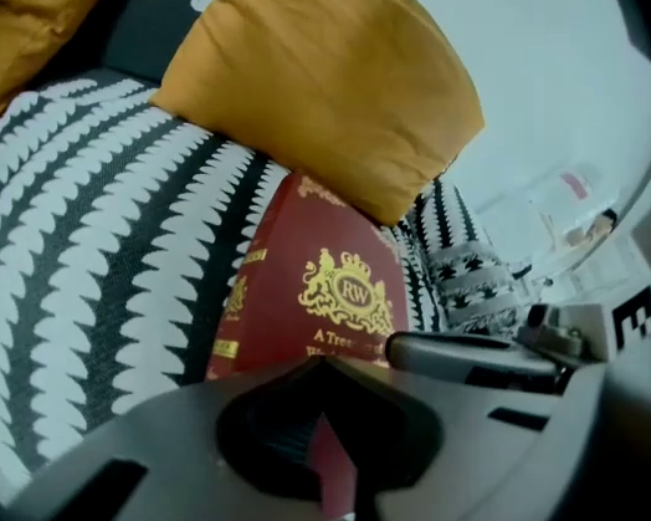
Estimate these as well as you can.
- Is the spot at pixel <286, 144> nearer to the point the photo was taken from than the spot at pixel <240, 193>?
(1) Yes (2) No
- 2
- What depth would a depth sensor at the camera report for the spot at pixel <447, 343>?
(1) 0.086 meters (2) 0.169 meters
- 1
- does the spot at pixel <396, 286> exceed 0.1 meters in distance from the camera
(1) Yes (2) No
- 1
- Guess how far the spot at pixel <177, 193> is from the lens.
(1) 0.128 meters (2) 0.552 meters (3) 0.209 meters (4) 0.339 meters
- 1
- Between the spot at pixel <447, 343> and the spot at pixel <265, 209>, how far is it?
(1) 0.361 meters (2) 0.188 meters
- 2
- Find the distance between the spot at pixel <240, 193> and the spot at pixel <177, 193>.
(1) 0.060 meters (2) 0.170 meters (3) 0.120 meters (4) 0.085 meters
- 1
